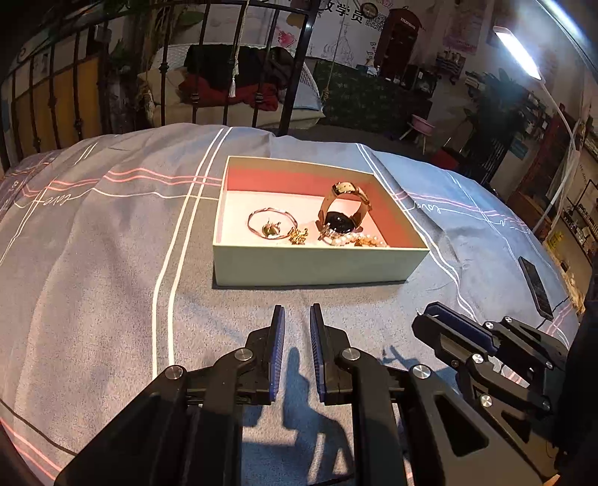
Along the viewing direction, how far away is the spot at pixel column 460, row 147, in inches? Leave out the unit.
84.4

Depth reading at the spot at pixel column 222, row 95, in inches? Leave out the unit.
39.2

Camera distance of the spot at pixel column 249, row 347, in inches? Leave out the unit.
3.4

